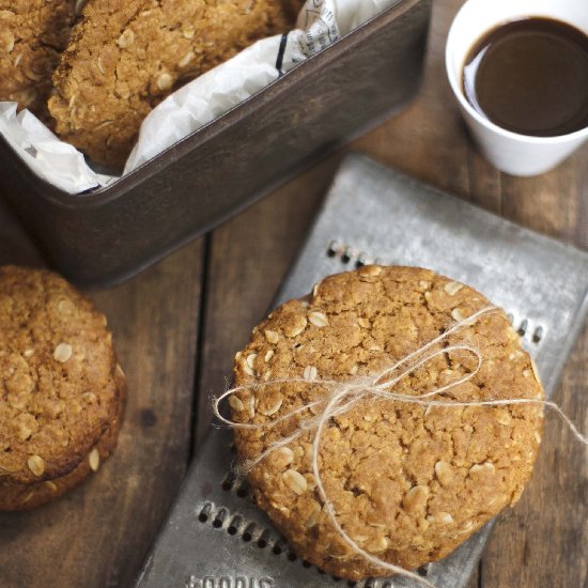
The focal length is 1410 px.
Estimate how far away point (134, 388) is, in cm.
45.3
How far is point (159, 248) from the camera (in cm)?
45.4
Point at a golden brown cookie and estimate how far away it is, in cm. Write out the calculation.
Pixel: (387, 439)
Opposite edges: (357, 578), (415, 268)
Apparent span = sqrt((415 - 357)^2 + (578 - 268)^2) = 315 px
Actual span: about 8.7 cm
Depth = focal length * actual span / apparent span = 1410 * 8.7 / 315 = 38.9 cm
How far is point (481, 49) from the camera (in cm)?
44.0
